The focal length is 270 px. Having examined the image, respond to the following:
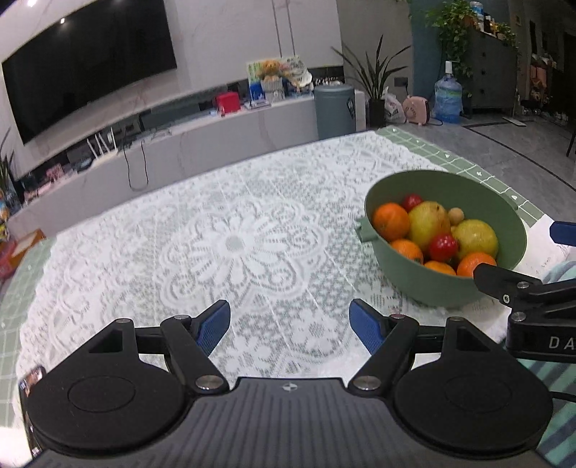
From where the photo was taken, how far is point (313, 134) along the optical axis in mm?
1688

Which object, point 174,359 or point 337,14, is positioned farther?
point 337,14

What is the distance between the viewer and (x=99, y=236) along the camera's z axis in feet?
1.52

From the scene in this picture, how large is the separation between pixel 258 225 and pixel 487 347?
370 mm

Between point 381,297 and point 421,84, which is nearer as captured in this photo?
point 381,297

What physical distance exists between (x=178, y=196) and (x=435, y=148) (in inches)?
23.98

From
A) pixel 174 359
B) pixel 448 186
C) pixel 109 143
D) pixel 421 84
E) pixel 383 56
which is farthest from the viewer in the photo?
pixel 421 84

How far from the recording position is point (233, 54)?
1.43 meters

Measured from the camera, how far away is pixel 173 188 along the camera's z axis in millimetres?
565

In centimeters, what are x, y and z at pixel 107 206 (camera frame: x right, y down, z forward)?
(-116.2, -21.8, 143.1)

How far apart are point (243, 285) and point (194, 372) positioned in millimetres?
261

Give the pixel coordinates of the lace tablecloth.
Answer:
(234, 245)

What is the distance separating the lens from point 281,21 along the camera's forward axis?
1379 mm

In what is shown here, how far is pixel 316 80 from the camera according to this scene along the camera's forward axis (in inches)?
67.14

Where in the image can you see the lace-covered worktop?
(216, 245)

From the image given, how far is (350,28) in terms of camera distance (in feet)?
5.01

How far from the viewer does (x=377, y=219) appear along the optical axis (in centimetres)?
28.8

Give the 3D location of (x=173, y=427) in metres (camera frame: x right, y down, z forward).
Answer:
(-0.024, 0.039, 0.042)

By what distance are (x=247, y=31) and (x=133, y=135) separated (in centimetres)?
102.9
